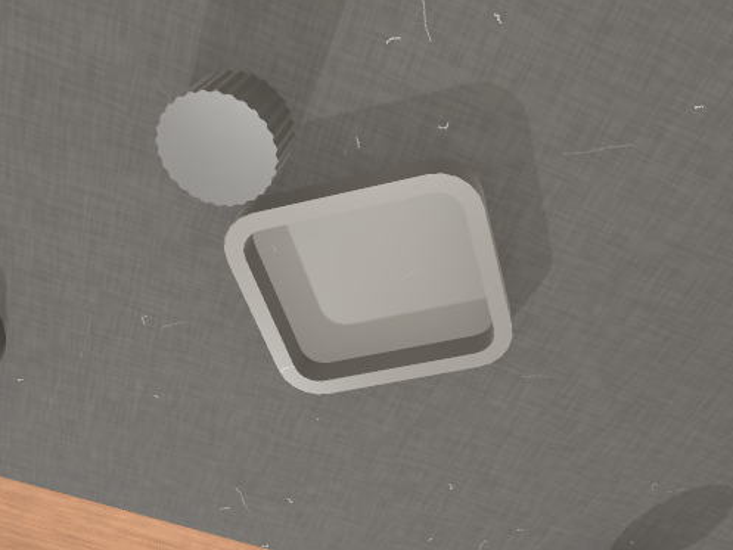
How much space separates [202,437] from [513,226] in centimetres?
20.6

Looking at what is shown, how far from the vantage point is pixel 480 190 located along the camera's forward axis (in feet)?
0.88

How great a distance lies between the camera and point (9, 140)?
11.66 inches

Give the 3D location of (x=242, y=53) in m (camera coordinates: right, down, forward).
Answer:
(-0.046, -0.085, 0.265)

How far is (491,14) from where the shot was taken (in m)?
0.24

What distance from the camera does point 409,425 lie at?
351 millimetres

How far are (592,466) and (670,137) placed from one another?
18.7 centimetres

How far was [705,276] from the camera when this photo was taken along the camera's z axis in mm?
285

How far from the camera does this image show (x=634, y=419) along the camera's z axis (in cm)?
33.1

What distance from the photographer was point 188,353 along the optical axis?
1.124 feet

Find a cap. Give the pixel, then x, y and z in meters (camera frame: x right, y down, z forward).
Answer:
[226,137], at (-0.050, -0.050, 0.251)

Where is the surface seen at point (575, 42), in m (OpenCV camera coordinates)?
(0.079, -0.088, 0.245)

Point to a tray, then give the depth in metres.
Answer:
[373, 276], 0.304 metres

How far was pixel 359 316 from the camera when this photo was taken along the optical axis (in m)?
0.32
